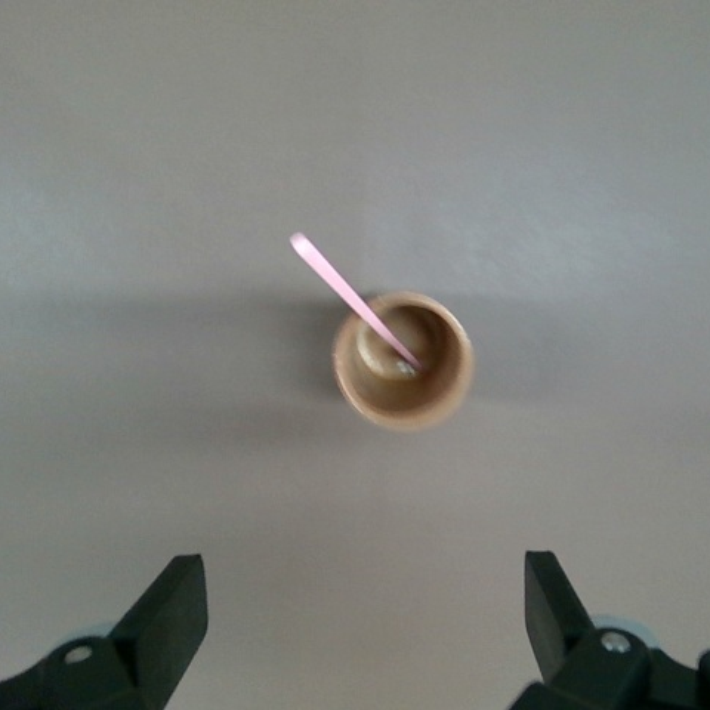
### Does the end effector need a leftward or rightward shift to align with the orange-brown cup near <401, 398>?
right

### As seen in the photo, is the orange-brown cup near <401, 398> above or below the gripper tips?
above

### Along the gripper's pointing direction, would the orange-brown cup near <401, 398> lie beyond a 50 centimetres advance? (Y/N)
N

